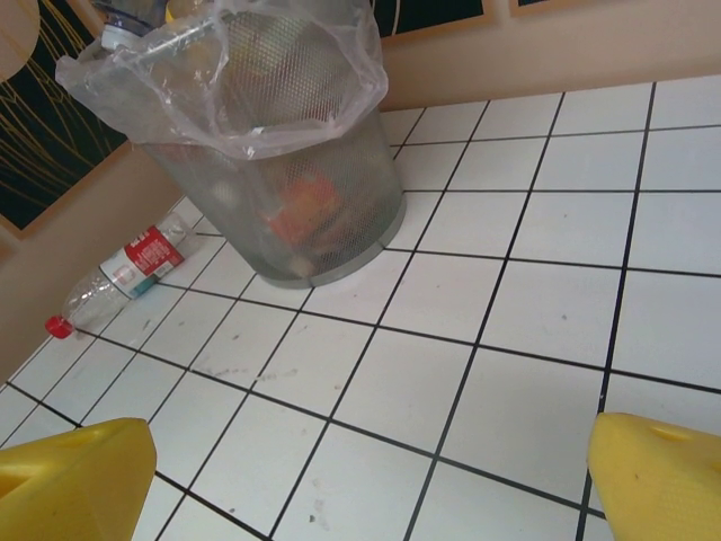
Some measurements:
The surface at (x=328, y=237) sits 46.8cm from the camera.
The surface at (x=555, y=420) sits 31.4cm from the camera.
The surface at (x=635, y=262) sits 37.4cm from the camera.
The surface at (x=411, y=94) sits 68.8cm from the camera.
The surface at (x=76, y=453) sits 7.3cm from the camera.
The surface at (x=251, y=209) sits 43.8cm from the camera.
